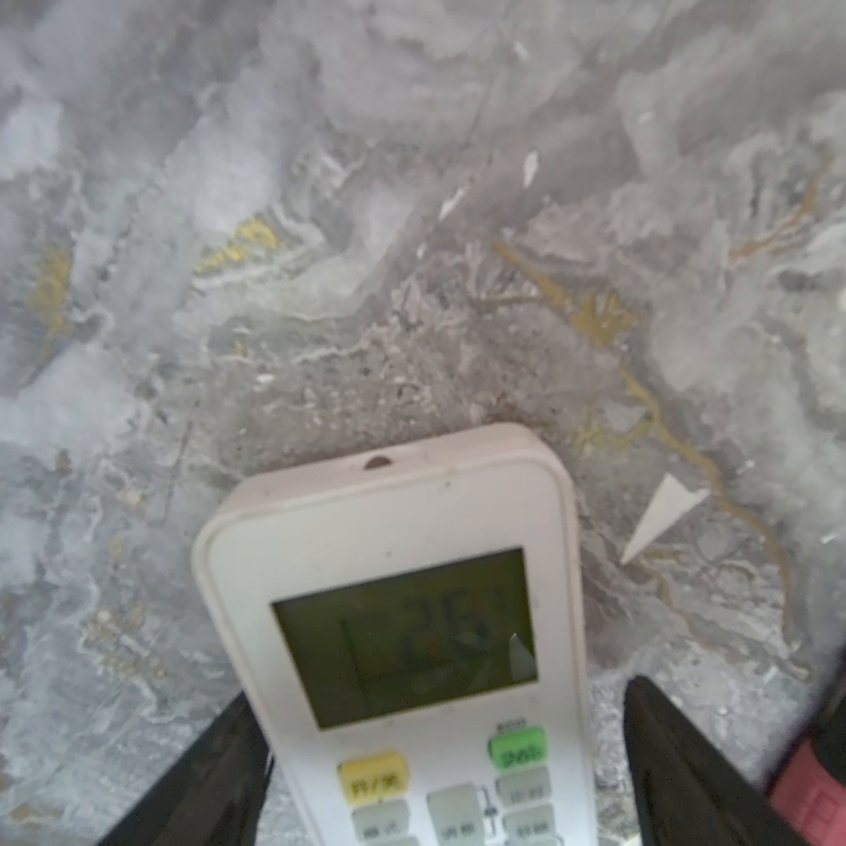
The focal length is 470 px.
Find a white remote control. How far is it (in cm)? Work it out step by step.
Position in the image: (405, 644)
Edges: (231, 659), (582, 632)
Apparent size = sqrt((582 - 231)**2 + (659 - 632)**2) = 352 px
True size ~ 5.5 cm
Depth = focal length * true size / apparent size = 470 * 5.5 / 352 = 7.3 cm
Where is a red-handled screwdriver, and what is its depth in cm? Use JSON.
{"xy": [837, 792], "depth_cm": 10.6}
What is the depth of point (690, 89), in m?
0.07
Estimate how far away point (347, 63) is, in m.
0.06
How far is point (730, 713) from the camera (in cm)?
11.2
